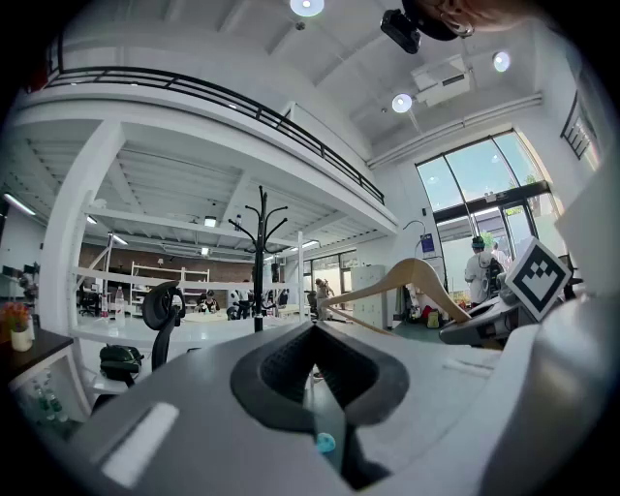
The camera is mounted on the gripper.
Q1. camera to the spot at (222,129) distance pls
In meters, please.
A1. The distance from the camera to the spot at (222,129) is 1.040 meters.

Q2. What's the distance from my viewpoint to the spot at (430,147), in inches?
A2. The spot at (430,147) sits 119.8 inches from the camera.

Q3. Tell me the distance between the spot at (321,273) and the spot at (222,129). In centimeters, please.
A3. The vector from the spot at (321,273) to the spot at (222,129) has a length of 538.7 centimeters.

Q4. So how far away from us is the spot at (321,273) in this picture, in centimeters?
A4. The distance between the lens and the spot at (321,273) is 580.0 centimeters.

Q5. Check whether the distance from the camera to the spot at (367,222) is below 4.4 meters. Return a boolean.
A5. True

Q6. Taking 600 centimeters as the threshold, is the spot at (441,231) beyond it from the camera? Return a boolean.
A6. False

